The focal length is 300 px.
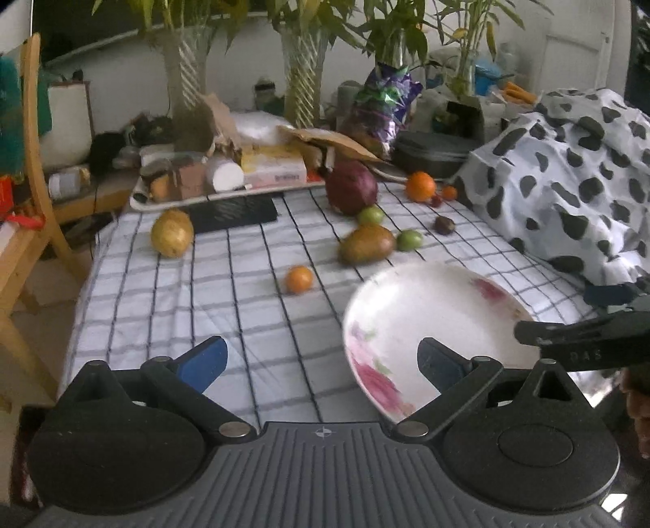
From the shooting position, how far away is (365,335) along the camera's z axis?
0.261 meters

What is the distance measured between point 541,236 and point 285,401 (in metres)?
0.442

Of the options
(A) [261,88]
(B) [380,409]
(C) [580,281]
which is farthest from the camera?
(A) [261,88]

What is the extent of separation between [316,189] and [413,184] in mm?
162

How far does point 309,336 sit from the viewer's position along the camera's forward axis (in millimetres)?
272

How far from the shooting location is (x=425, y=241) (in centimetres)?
40.0

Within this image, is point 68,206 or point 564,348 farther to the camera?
point 68,206

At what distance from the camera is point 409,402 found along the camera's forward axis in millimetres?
218

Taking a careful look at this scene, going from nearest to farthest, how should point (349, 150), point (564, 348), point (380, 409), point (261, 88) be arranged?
point (564, 348), point (380, 409), point (349, 150), point (261, 88)

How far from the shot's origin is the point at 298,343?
0.870ft

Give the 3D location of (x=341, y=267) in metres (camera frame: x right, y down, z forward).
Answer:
(0.021, -0.004, 0.350)

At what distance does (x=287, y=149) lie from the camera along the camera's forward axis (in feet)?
1.732

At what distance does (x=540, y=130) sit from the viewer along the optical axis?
0.461 meters

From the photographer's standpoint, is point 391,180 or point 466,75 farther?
point 466,75

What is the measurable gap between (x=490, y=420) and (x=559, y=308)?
37.3cm

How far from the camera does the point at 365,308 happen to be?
0.274 m

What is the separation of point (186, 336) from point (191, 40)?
515 mm

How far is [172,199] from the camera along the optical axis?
420 mm

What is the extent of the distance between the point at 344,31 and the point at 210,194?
373 millimetres

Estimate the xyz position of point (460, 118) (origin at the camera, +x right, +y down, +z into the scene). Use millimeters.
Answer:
(338, -372, 618)

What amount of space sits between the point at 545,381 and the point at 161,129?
848 millimetres

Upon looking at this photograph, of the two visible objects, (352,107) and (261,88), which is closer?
(352,107)

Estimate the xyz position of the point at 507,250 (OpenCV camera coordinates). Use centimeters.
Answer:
(28.3, -3.1, 40.2)
